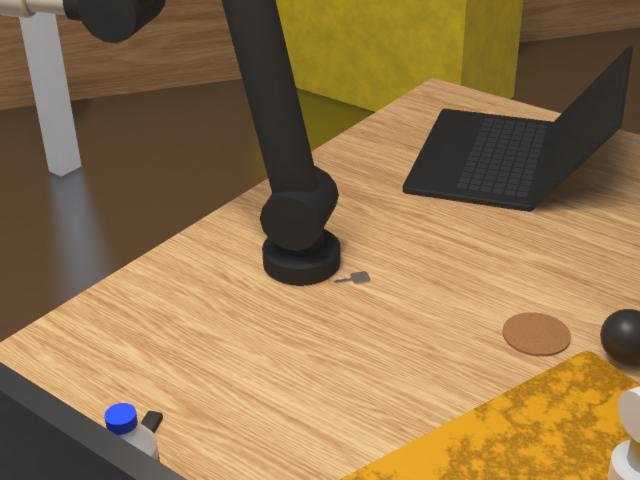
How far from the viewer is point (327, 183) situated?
131.6 centimetres

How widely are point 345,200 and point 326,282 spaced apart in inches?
8.82

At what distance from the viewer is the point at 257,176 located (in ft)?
9.35

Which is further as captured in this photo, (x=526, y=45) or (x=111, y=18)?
(x=526, y=45)

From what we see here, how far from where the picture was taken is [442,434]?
1079 millimetres

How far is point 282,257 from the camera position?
1323 millimetres

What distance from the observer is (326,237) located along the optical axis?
136.4cm

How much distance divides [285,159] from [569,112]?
2.087ft

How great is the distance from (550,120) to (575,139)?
25.4 cm

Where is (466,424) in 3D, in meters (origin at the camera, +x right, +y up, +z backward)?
(0.167, -0.210, -1.092)

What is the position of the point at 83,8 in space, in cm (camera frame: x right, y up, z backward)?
(-30.6, 30.0, -124.4)

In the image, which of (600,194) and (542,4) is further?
(542,4)

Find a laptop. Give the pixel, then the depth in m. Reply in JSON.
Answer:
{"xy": [518, 148], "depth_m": 1.629}

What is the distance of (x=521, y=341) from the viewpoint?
1211mm

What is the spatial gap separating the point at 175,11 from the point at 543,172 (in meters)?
2.04

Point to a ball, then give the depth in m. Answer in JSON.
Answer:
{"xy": [622, 336], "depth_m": 1.138}

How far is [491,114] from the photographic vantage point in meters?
1.74

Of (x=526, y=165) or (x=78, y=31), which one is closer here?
(x=526, y=165)

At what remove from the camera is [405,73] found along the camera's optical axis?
10.007ft
